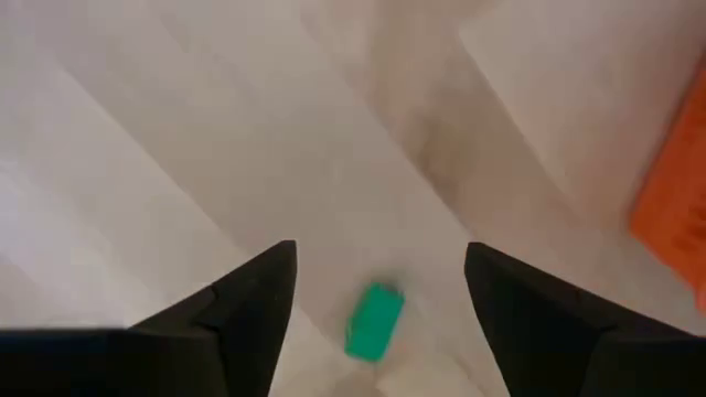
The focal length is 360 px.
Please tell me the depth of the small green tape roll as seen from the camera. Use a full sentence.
The small green tape roll has a depth from the camera of 16.7 cm.
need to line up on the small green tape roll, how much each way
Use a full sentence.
For a straight-on approach to the small green tape roll, shift the end effector 0.0 cm to the left and 5.6 cm down.
